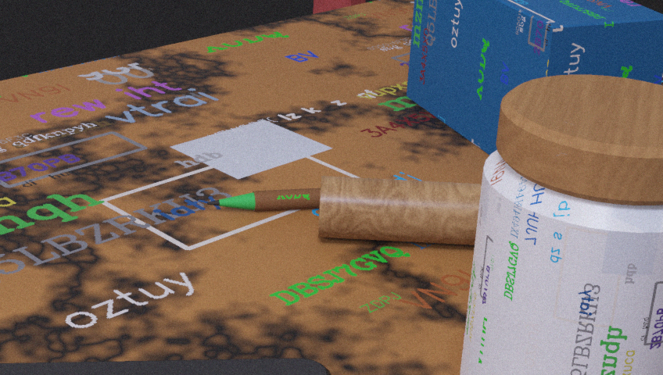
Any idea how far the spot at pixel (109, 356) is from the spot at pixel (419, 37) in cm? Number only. 29.3
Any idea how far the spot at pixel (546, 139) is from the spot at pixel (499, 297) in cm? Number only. 4.6
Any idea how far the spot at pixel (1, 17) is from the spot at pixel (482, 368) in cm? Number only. 321.4
